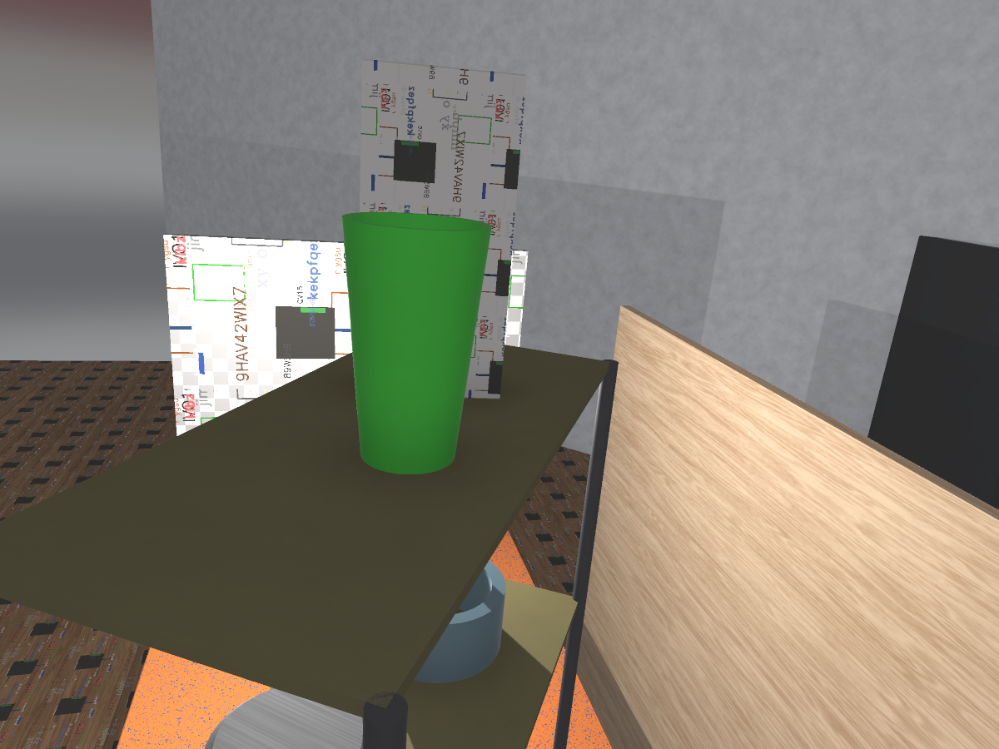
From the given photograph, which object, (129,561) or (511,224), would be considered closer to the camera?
(129,561)

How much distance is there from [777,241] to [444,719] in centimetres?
303.3

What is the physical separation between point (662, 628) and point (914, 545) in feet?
2.131

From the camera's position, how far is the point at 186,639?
209 mm

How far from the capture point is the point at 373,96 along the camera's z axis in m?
0.367

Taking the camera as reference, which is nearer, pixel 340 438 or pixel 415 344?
pixel 415 344

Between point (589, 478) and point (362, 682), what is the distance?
0.372 metres

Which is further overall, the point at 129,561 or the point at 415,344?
the point at 415,344

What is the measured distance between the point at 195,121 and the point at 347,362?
5001 mm

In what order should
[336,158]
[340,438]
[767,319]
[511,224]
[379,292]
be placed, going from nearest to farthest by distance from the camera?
[379,292] < [340,438] < [511,224] < [767,319] < [336,158]

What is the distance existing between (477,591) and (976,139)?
298.4cm

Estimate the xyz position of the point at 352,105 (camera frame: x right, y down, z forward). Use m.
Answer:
(-0.849, -1.556, 4.074)

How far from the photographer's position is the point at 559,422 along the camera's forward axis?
0.401m

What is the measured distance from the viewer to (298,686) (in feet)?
0.648

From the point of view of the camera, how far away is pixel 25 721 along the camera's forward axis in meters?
1.859

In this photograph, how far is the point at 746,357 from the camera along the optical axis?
3276mm

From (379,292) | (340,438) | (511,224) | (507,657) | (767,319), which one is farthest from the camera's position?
(767,319)

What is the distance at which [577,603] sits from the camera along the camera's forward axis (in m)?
0.583

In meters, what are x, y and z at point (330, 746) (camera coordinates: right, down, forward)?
(-0.067, 0.148, 0.280)

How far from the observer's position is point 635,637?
1438mm

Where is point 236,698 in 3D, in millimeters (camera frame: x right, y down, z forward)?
(-374, 462, 1004)

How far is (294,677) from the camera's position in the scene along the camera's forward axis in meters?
0.198

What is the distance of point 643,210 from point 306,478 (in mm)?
3254
